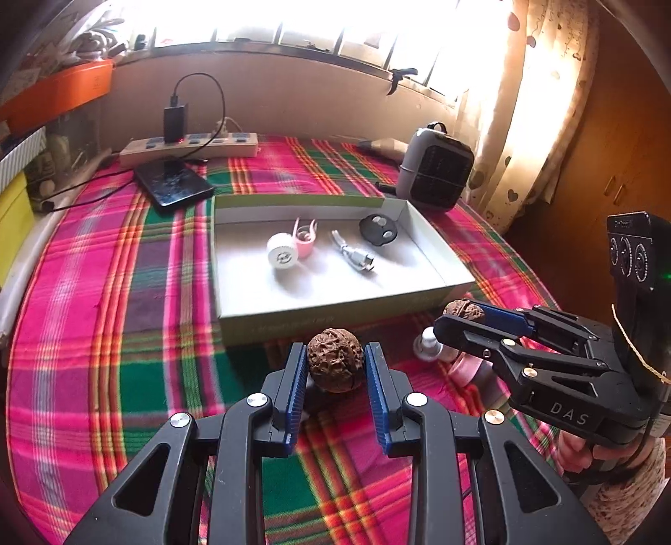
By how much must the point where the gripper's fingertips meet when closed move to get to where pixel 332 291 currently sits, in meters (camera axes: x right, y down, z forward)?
(-0.003, -0.029, 0.096)

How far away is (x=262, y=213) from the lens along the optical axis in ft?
0.85

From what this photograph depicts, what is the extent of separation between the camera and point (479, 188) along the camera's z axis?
1.697 ft

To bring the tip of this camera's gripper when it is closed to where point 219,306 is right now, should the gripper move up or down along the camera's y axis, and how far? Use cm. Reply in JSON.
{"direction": "up", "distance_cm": 2.2}

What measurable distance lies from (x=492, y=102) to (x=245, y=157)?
1.749 ft

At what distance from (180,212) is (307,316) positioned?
203 millimetres

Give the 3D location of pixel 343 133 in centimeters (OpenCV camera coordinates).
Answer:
(2.0, -38.4, 57.4)

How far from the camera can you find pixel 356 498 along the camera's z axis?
0.386 feet

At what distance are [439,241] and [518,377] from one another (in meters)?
0.22

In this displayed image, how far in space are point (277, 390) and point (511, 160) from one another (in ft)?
3.37

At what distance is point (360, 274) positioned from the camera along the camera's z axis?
251 mm

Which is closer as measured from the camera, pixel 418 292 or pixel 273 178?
pixel 418 292

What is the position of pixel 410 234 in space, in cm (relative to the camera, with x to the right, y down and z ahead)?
(9.8, -6.5, 32.2)

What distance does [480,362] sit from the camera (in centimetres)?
18.8

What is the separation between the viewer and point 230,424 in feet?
0.21

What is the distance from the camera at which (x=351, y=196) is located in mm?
287

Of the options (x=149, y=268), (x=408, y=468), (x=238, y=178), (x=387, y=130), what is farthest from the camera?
(x=387, y=130)

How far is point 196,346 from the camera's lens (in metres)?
0.16

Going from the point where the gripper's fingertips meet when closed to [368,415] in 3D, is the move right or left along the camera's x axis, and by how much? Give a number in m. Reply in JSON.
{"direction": "right", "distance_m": 0.022}

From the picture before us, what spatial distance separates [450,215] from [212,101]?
53.9cm

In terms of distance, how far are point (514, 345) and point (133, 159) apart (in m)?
0.52

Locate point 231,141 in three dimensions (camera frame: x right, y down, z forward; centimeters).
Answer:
(-17.7, -24.4, 36.5)

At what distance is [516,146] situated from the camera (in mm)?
647

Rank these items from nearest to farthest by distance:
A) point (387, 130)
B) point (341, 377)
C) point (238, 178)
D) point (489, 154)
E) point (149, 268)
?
point (341, 377) < point (149, 268) < point (238, 178) < point (489, 154) < point (387, 130)

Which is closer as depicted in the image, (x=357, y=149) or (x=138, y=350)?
(x=138, y=350)

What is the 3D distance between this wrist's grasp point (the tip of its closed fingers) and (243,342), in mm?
74
